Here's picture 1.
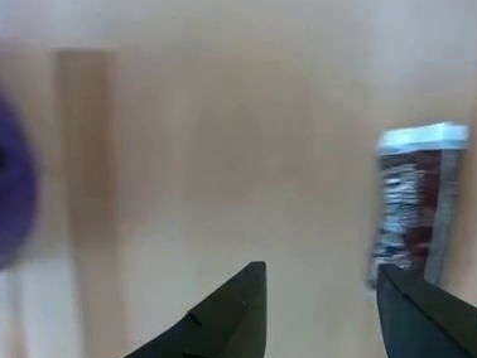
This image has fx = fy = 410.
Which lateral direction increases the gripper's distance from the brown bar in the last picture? left
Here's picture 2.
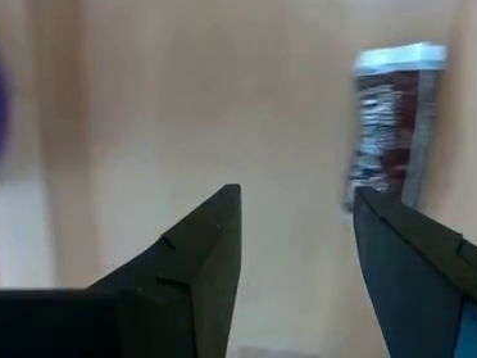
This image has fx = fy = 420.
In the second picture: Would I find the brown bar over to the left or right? right
